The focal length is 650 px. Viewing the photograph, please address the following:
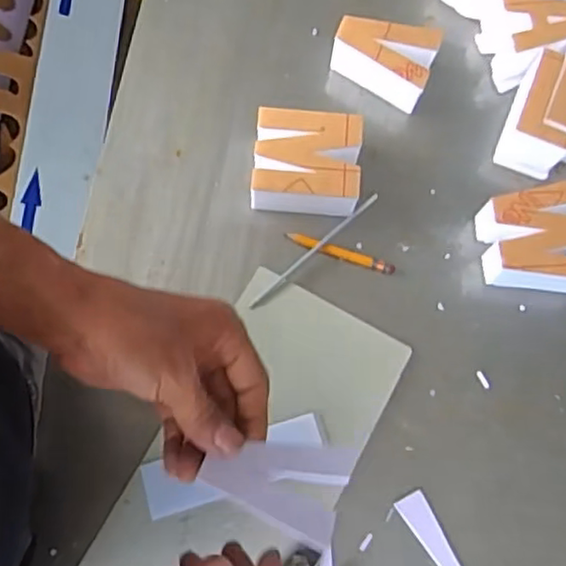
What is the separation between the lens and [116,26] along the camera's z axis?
4.952 feet

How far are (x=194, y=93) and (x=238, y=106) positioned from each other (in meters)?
0.040

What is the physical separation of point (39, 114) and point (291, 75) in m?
1.006

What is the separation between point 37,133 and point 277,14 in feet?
3.175

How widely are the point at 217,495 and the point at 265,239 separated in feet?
0.655

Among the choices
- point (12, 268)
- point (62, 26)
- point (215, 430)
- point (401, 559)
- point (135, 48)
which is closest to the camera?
point (12, 268)

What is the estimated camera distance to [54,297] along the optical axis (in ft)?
1.063

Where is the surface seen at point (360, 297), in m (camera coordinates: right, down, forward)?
(0.061, 0.012, 0.517)

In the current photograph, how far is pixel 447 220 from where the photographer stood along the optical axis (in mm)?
541

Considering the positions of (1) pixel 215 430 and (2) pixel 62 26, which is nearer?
(1) pixel 215 430

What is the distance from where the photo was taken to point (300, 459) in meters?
0.359

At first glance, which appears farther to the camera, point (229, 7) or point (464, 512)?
point (229, 7)

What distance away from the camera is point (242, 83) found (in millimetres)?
571

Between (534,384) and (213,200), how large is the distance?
0.294 m

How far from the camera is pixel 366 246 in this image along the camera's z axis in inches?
20.75

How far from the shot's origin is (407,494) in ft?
1.581

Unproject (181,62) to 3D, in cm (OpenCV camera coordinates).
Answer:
(-8.9, -19.5, 57.0)

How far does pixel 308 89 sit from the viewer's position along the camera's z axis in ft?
1.881

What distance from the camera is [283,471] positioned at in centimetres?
35.7

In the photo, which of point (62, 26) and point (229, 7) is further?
point (62, 26)

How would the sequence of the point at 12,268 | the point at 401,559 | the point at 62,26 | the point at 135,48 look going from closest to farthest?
1. the point at 12,268
2. the point at 401,559
3. the point at 135,48
4. the point at 62,26

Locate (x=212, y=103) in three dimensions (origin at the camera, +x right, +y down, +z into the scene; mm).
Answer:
(-61, -157, 564)

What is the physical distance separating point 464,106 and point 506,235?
143 millimetres
